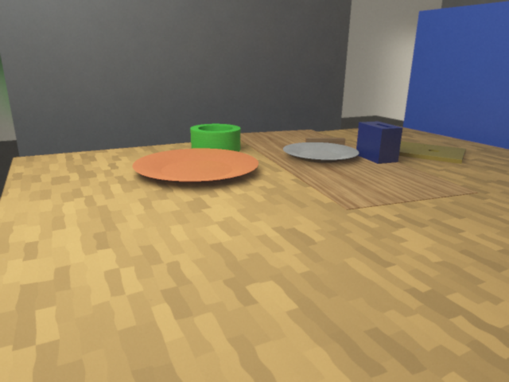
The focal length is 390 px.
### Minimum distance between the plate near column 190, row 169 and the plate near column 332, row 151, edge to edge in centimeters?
7.7

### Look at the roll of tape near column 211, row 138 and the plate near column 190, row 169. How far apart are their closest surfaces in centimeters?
0.9

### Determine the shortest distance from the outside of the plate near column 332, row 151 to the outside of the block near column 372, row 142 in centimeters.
0.6

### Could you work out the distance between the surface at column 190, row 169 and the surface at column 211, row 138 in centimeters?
12.5

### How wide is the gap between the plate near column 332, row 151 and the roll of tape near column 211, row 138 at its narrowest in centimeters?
9.7

